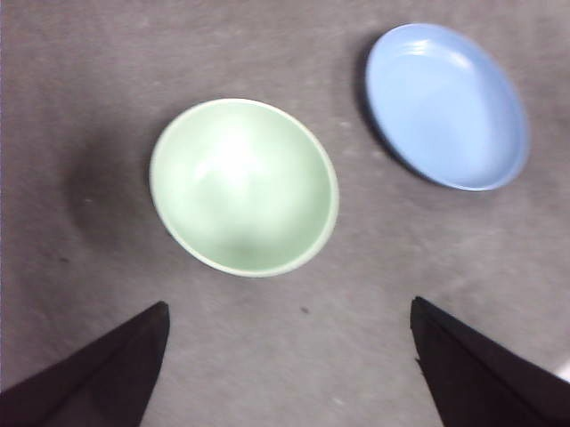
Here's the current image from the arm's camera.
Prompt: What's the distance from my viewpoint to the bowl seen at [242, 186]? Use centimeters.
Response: Estimated at 34.9 cm.

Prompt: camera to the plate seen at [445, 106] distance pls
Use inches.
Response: Roughly 18.1 in.

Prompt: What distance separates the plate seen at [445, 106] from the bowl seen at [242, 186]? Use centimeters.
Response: They're about 26.2 cm apart.

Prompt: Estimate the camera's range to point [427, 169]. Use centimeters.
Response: 41.9 cm.

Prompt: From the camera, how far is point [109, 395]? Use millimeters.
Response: It's roughly 90 mm from the lens.

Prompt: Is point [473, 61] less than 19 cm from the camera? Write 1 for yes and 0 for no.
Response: 0

